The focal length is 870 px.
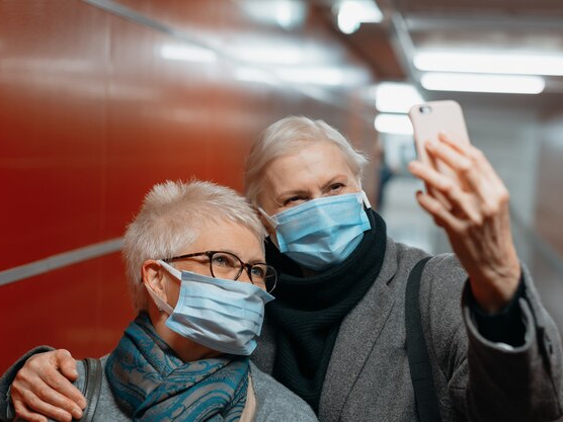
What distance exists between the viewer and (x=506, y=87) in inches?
626

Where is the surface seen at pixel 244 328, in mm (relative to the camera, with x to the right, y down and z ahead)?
(-91, 290, 2148)

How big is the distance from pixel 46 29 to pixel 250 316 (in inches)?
51.4

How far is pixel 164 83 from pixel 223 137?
1.19 meters

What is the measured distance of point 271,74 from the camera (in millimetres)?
6912

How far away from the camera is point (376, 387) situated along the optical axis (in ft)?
7.24

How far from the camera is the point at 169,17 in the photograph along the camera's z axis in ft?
13.9

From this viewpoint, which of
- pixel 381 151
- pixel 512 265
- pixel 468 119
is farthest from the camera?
pixel 468 119

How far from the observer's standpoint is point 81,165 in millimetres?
3159

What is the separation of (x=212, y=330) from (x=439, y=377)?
557 millimetres

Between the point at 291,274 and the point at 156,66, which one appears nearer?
the point at 291,274

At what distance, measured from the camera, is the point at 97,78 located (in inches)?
131

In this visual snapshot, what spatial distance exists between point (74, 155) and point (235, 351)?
126 centimetres

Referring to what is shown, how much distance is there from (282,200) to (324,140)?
21 centimetres

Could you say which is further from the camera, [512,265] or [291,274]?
[291,274]

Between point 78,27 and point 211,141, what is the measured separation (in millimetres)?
1966

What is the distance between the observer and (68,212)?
3.03m

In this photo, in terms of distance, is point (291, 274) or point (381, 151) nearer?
point (291, 274)

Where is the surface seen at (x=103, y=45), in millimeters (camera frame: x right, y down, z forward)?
(-692, -647, 3389)

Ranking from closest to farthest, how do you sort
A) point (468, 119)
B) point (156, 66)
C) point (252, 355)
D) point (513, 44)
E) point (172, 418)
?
point (172, 418), point (252, 355), point (156, 66), point (513, 44), point (468, 119)

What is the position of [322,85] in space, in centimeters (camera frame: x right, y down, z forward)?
(46, -140, 968)

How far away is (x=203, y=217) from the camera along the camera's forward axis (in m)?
2.16

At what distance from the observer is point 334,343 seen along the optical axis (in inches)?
91.0
